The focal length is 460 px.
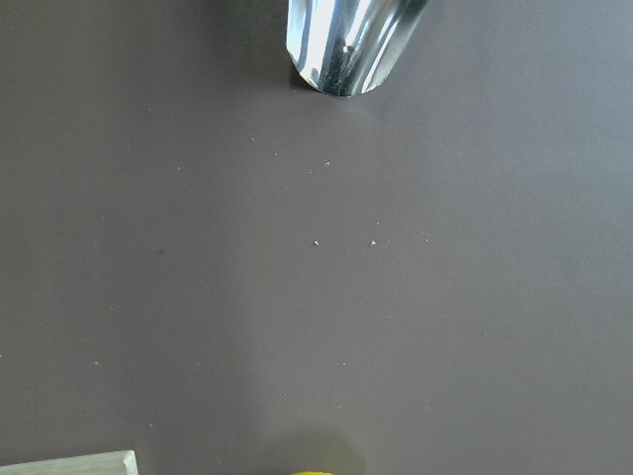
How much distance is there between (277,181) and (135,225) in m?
0.10

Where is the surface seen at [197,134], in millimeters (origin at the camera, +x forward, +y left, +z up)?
(312, 82, 70)

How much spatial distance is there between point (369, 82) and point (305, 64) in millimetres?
44

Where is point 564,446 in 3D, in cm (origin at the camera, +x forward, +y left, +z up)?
(33.3, -18.0, -15.4)

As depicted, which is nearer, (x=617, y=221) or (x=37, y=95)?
(x=37, y=95)

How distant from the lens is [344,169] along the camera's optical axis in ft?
1.04

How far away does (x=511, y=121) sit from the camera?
32.2 cm

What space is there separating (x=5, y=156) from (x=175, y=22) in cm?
14.6

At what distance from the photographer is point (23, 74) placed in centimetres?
30.6

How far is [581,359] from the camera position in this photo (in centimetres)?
33.1

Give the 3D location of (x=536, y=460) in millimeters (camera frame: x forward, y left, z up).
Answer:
(333, -160, -164)

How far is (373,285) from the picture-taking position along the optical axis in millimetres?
322

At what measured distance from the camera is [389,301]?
0.32 metres

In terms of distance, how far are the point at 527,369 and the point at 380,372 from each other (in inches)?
4.22

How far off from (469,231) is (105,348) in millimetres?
266

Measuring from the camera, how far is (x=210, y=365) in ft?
1.05

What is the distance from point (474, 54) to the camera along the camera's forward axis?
1.046 feet

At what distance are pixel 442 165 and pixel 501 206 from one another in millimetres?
51

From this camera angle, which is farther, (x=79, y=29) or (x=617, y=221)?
(x=617, y=221)

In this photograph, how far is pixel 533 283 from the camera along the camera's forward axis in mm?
327
